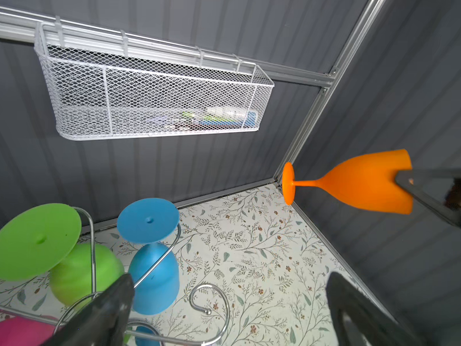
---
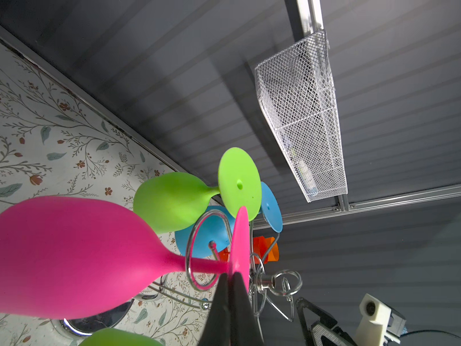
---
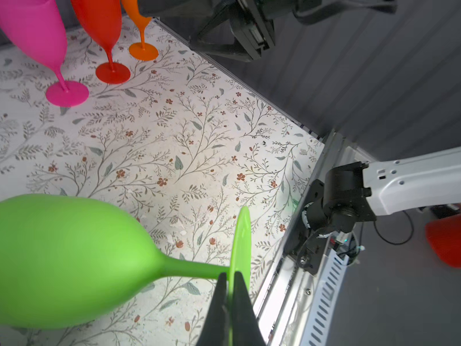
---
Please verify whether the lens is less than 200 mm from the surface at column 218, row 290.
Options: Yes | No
Yes
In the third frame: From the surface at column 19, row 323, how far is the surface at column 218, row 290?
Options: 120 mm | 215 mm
120 mm
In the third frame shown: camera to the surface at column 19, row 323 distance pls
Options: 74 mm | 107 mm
107 mm
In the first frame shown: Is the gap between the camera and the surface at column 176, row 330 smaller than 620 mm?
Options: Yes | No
Yes
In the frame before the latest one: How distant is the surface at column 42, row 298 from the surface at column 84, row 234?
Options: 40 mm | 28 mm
40 mm
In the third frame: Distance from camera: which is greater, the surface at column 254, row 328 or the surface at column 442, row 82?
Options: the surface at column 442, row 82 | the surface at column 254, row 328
the surface at column 442, row 82
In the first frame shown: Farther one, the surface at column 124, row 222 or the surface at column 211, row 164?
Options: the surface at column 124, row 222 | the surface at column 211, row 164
the surface at column 211, row 164
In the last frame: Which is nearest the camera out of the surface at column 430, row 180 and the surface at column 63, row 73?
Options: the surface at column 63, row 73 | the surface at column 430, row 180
the surface at column 430, row 180
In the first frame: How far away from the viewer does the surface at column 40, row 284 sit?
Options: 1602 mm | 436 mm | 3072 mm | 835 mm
436 mm
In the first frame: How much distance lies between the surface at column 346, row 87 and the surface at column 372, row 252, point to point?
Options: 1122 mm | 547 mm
547 mm
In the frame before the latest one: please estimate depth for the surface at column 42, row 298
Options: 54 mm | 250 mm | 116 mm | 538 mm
116 mm
